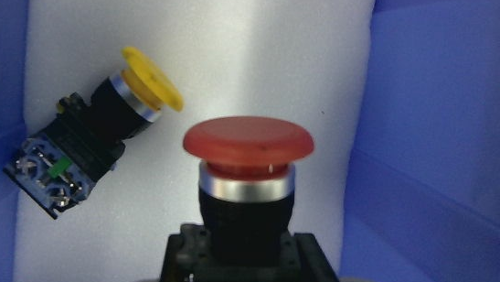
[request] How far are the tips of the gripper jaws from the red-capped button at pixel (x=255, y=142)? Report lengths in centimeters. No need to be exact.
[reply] 6 cm, roughly.
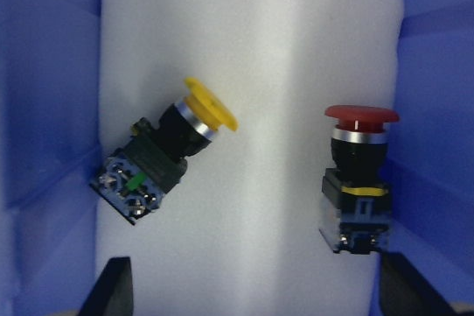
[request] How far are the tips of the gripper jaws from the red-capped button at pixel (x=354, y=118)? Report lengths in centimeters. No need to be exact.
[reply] 10 cm, roughly.
